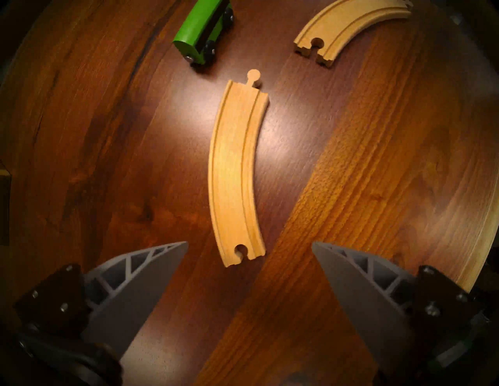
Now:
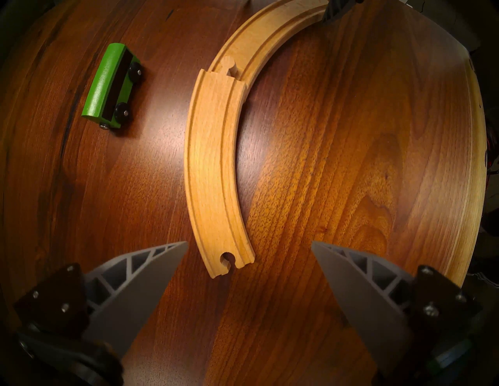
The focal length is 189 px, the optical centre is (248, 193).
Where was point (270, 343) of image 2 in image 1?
[304, 297]
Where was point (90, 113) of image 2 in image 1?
[184, 39]
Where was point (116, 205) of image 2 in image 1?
[184, 137]
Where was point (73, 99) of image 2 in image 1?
[152, 31]
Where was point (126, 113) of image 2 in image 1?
[213, 51]
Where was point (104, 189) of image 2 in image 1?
[174, 120]
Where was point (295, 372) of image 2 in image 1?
[317, 332]
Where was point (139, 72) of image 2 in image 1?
[231, 18]
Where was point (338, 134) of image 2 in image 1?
[405, 116]
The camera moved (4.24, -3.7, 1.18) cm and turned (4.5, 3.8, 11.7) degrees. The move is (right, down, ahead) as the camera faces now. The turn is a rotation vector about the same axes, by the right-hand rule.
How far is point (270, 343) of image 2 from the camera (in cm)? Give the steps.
In image 1: (304, 297)
Lens distortion: too large to triangulate
Depth ≈ 15.9 cm
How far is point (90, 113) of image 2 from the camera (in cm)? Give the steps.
In image 1: (184, 39)
Lens distortion: too large to triangulate
Depth ≈ 13.2 cm
